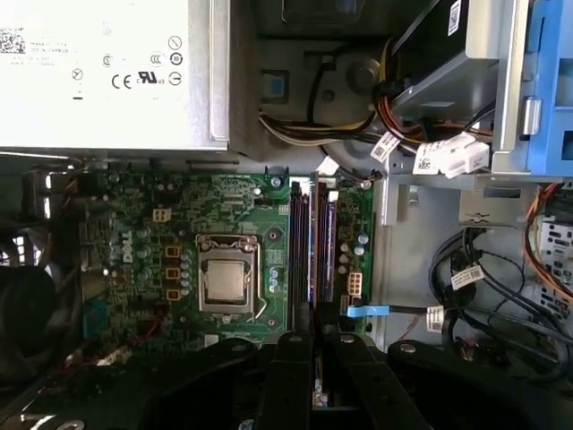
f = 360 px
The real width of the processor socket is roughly 5.0 cm.
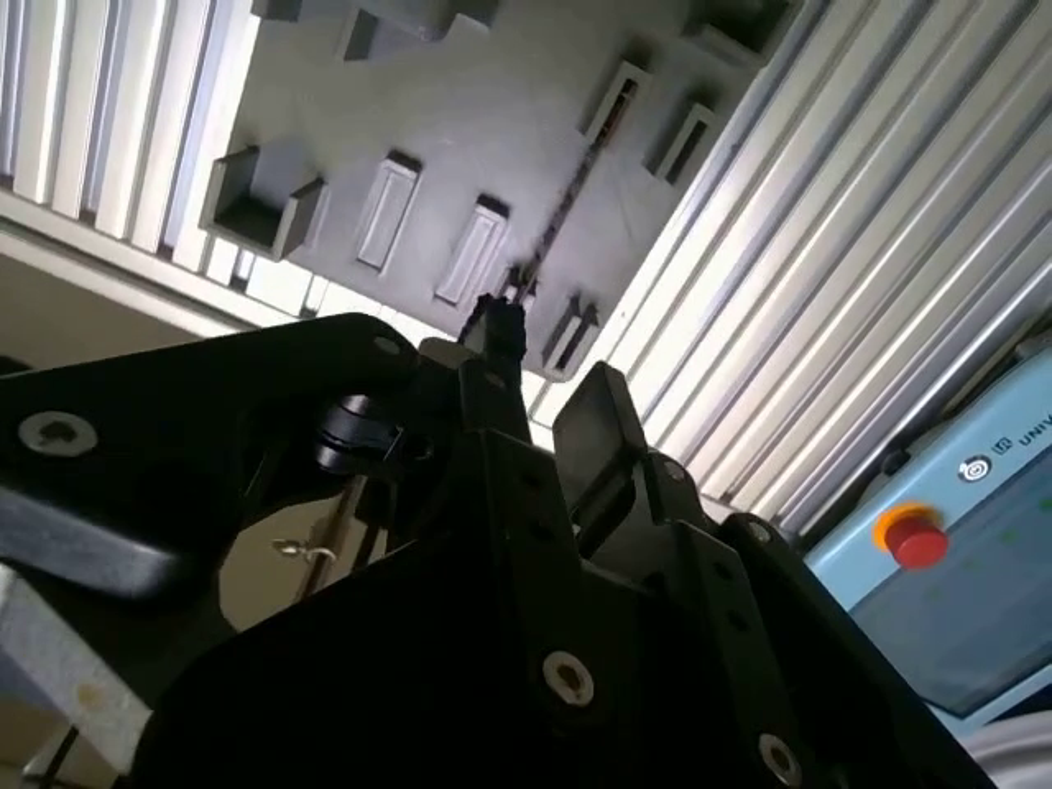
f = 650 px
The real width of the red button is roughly 2.8 cm.
